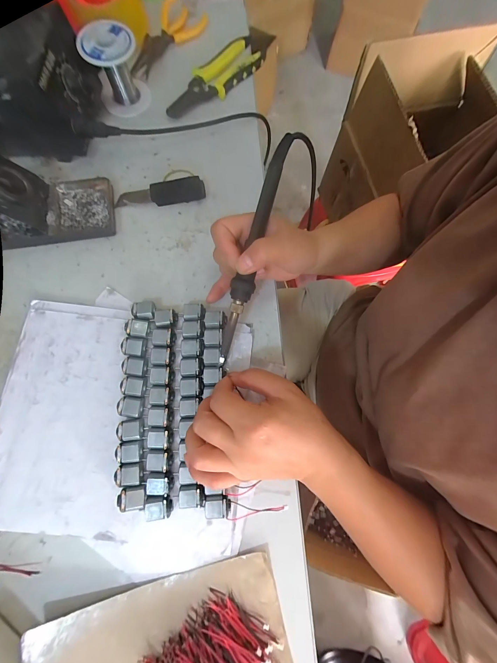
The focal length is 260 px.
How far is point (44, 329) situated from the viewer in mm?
282

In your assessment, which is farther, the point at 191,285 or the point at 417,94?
the point at 417,94

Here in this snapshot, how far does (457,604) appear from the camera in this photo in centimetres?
19.4

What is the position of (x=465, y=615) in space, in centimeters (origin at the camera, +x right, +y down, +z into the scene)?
(15.5, 20.3, 18.9)

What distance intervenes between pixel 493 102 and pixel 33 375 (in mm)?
892

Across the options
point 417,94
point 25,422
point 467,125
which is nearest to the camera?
point 25,422

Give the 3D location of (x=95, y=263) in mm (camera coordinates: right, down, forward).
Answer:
(-176, -78, 304)

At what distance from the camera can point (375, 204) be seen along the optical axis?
0.33 metres

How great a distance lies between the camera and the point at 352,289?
445mm

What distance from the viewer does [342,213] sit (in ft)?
2.02

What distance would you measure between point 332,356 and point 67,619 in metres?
0.37

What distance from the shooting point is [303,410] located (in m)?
0.21

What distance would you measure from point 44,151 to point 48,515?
400 mm

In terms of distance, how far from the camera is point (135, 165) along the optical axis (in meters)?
0.33

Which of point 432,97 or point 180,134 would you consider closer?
point 180,134

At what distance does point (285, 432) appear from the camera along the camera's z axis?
199 millimetres

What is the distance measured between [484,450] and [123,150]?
46.2cm

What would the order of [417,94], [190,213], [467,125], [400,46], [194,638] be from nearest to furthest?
[194,638]
[190,213]
[400,46]
[417,94]
[467,125]

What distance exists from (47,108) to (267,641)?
0.55 m

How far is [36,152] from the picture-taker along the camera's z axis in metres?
0.32

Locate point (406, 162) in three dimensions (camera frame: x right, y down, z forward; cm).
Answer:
(27.6, -29.4, 46.1)

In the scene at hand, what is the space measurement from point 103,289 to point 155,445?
0.18 metres
